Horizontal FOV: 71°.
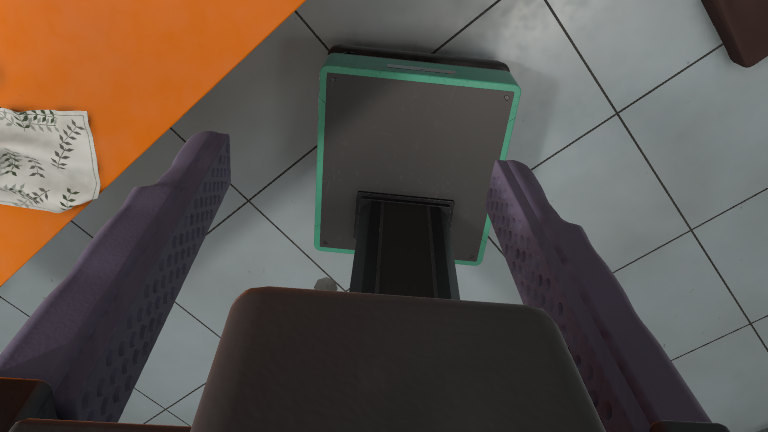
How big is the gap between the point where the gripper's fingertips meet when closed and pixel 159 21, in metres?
0.46

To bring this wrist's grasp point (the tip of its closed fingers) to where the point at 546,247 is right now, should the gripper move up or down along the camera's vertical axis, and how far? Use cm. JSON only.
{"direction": "down", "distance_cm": 2.1}

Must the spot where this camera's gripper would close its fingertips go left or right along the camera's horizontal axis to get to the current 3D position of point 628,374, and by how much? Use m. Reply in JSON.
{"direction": "right", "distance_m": 0.048}

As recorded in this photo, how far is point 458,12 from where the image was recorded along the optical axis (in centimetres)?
120.2

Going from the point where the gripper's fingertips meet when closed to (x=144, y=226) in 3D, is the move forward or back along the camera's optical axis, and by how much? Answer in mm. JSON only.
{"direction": "back", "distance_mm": 57}

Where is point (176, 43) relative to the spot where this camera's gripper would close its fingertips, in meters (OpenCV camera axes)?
(-0.204, -0.161, 0.377)

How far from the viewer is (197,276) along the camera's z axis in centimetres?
160.2

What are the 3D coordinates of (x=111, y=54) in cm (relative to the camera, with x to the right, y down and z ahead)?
(-28.1, -16.7, 55.2)

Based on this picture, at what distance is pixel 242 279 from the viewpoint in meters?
1.60

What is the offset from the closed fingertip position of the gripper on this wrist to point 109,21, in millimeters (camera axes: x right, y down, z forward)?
(-268, -180, 368)

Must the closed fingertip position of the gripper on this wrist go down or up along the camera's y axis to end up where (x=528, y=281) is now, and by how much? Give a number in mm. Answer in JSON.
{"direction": "down", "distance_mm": 30}

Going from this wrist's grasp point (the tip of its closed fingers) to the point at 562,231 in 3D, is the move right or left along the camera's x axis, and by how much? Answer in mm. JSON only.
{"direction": "right", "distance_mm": 50}

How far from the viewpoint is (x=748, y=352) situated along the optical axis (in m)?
1.69

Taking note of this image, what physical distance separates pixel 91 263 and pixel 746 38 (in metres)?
1.41

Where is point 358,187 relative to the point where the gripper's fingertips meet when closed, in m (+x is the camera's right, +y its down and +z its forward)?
(-0.049, -0.048, 0.993)

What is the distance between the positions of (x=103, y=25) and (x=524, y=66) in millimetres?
959

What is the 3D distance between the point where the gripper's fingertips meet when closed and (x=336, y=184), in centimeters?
99.7

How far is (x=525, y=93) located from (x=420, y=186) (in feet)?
1.23

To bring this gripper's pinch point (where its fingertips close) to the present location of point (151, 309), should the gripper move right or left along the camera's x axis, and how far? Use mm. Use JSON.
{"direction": "left", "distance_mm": 37}

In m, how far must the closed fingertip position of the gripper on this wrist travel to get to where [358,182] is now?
0.99
